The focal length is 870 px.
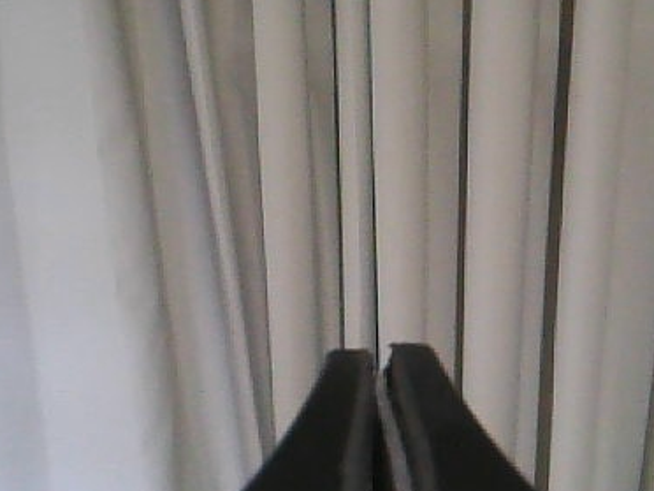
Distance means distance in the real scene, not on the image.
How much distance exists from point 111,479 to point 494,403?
1.540ft

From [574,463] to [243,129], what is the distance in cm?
58.9

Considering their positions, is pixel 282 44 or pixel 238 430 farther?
pixel 238 430

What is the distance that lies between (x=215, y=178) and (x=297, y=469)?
3.078 feet

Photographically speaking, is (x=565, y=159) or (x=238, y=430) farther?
(x=238, y=430)

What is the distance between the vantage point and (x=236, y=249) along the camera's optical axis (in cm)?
106.3

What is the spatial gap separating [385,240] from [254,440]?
338 millimetres

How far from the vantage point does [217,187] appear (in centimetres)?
101.3

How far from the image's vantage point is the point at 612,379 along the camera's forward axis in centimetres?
108.6

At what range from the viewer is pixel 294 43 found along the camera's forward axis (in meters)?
0.95

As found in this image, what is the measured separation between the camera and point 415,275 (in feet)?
3.39

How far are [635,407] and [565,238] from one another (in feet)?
0.89

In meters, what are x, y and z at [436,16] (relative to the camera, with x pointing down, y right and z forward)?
(-0.250, 0.120, 0.936)

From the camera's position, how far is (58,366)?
1.03 m

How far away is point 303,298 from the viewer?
108.0 cm

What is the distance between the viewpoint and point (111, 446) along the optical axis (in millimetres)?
1043

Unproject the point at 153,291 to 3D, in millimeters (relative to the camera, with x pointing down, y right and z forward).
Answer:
(51, -195, 1006)

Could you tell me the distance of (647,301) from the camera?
1051 millimetres

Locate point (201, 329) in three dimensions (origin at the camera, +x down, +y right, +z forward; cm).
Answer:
(10.3, -15.3, 108.5)

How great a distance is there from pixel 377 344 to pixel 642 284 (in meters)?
0.33
